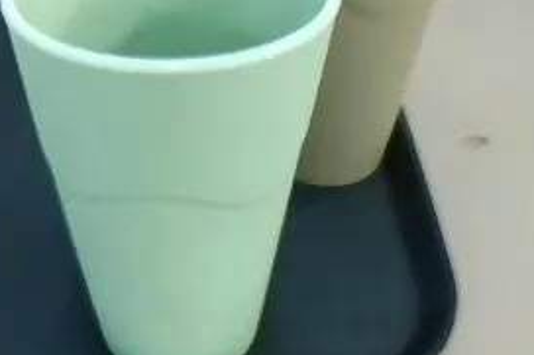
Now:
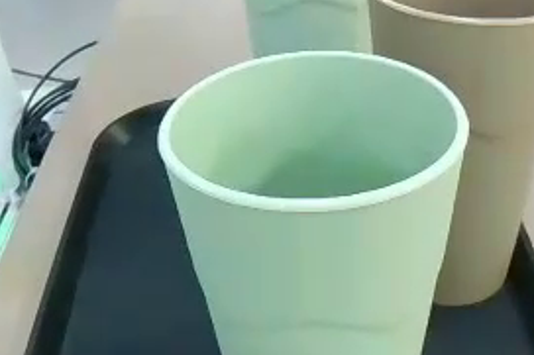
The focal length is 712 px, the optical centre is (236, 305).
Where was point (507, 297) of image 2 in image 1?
[379, 181]
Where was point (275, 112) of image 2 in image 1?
out of view
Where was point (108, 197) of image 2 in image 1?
out of view
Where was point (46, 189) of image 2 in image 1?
out of view
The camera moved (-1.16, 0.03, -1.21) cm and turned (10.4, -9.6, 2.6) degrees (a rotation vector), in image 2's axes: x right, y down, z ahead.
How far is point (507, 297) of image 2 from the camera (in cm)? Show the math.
Same point in image 1: (379, 181)
Lens distortion: too large to triangulate
Estimated depth ~ 35.1 cm
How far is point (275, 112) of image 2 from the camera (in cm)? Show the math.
Same point in image 1: out of view, so can't triangulate
Estimated depth ~ 23.1 cm
